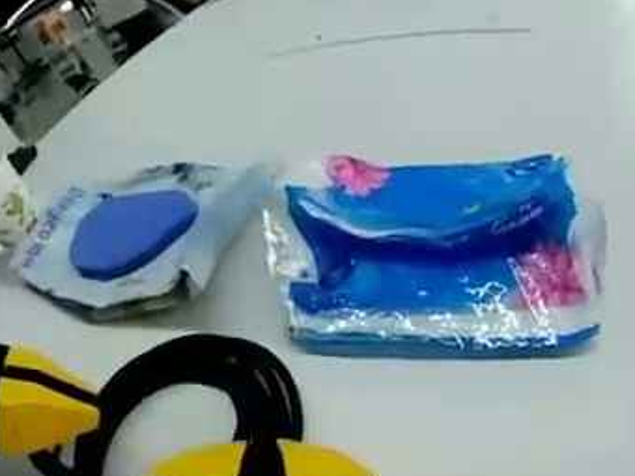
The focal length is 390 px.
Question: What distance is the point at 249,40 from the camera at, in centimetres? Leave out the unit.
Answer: 51.1

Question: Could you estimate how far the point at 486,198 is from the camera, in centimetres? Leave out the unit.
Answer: 17.6

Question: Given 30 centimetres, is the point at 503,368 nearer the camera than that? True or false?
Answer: True

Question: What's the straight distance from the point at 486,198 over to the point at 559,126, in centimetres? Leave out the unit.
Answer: 9.7

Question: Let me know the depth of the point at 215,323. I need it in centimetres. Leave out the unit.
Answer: 18.0

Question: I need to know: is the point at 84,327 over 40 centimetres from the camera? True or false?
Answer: False

